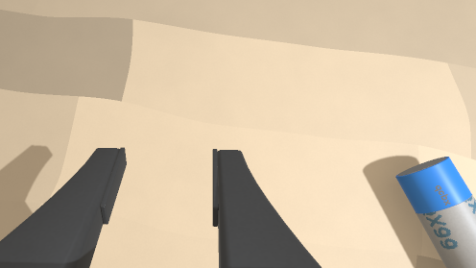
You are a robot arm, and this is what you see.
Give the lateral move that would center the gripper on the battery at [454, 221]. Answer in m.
0.120 m right
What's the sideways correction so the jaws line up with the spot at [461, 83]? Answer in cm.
15.5 cm right
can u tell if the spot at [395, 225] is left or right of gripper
right
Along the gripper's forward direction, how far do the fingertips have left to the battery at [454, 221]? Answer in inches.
around 1.6 in
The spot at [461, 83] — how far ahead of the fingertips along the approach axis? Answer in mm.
around 112 mm
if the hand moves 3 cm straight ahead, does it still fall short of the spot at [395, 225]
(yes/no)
yes
